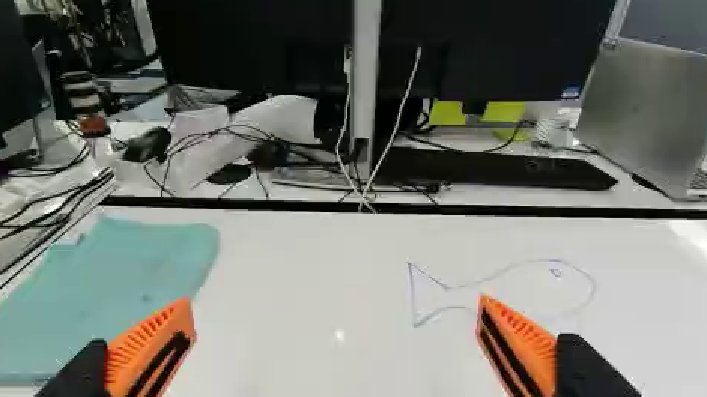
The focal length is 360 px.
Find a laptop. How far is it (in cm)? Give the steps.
Position in the image: (659, 106)
Endpoints: (663, 192), (691, 52)
Apparent span = sqrt((691 - 663)^2 + (192 - 52)^2) = 143 px
Physical span: about 23.4 cm
Distance from the camera = focal length * physical span / apparent span = 360 * 23.4 / 143 = 58.9 cm
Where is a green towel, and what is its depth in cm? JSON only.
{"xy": [91, 289], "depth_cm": 42.1}
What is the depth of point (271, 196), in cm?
63.4
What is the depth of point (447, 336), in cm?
39.0
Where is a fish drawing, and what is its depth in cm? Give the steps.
Position in the image: (546, 289)
Endpoints: (410, 294), (595, 291)
Apparent span = sqrt((595 - 410)^2 + (294 - 291)^2) = 185 px
Physical span: about 23.3 cm
Distance from the camera = focal length * physical span / apparent span = 360 * 23.3 / 185 = 45.3 cm
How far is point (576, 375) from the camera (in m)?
0.116
